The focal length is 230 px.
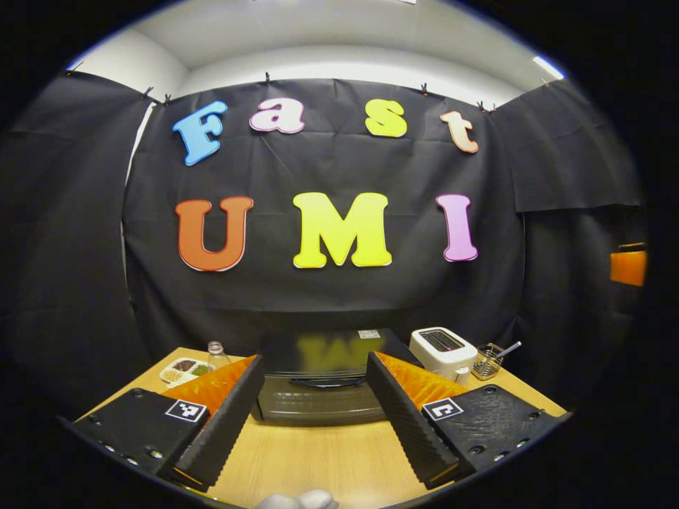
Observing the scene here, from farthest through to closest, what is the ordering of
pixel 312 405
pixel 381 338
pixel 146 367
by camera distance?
pixel 146 367 > pixel 381 338 > pixel 312 405

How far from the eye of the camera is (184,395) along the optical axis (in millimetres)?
68

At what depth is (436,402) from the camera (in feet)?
0.227

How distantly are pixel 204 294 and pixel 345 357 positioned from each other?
1.850 feet

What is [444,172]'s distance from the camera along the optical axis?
815 mm

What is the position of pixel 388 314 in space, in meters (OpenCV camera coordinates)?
(0.175, 0.238, 0.752)

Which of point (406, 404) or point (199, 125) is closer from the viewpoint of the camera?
point (406, 404)

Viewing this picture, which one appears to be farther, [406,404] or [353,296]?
[353,296]

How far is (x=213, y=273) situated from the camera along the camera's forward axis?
0.681 metres

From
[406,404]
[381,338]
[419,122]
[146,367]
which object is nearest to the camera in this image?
[406,404]

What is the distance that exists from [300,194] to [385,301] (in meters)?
0.516

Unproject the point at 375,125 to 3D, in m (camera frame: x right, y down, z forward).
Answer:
(0.167, -0.615, 0.798)

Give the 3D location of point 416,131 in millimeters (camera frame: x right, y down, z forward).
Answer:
(354, -618, 821)

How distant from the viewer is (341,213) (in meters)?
0.779

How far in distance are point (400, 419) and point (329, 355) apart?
346 mm

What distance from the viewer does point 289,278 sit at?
728mm

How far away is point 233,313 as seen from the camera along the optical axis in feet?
2.252

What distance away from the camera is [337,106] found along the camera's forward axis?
2.526 feet

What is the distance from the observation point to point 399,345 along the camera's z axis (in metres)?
0.428

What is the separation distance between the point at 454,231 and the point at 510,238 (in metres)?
0.283

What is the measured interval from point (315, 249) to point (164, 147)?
0.814 m

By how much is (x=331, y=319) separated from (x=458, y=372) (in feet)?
1.497
